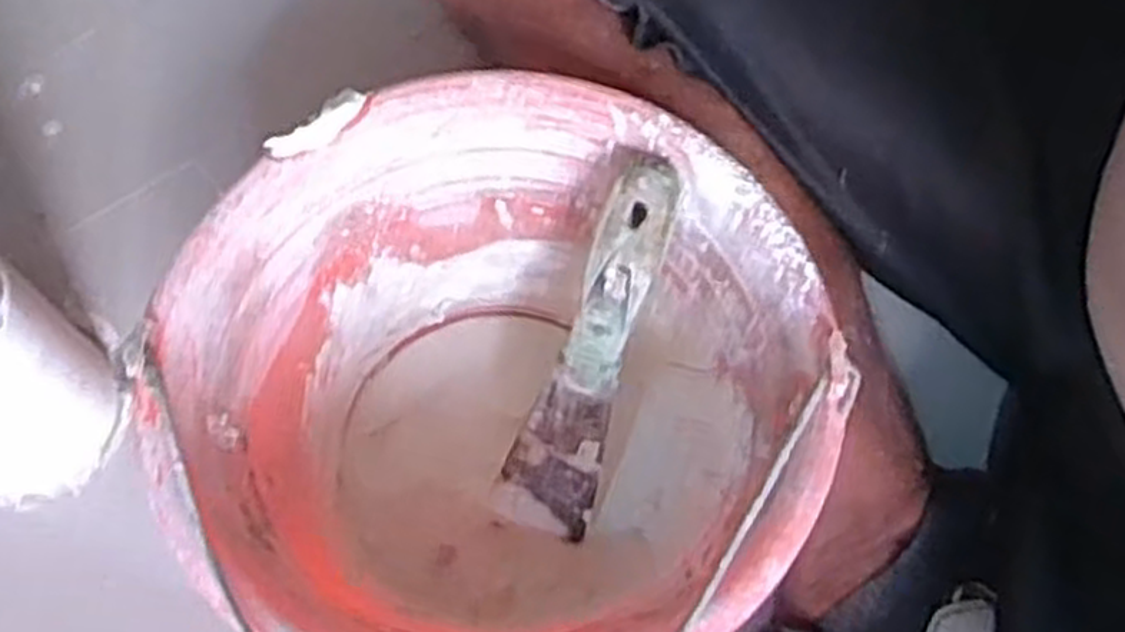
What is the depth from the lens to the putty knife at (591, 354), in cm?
47.3
